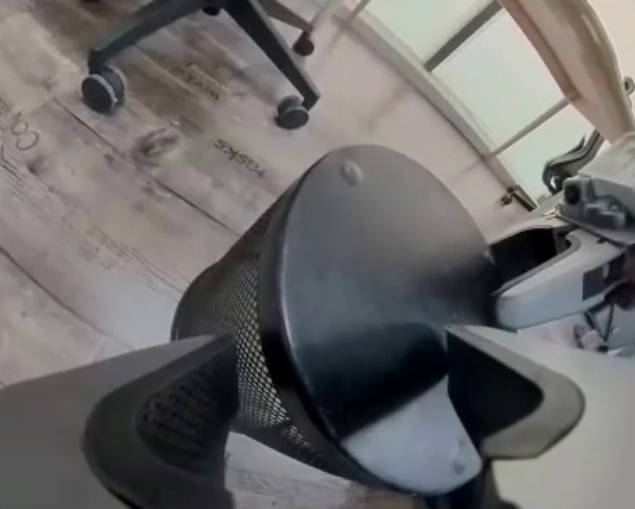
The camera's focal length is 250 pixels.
(1) What's the depth of the wastebasket located at (352, 283) in this frame (inches)?
Solution: approximately 4.2 in
(2) Which is the closer of the two, the surface at (379, 66) or the surface at (127, 320)?
Solution: the surface at (127, 320)
(3) The surface at (522, 247) from the wastebasket located at (352, 283), distance (inches)?
Solution: approximately 7.3 in
(4) Check if the surface at (482, 26) is closer to camera than the surface at (522, 247).
Solution: no
(5) Depth-wise, the surface at (154, 296) or the surface at (475, 405): which comes first?
Solution: the surface at (475, 405)
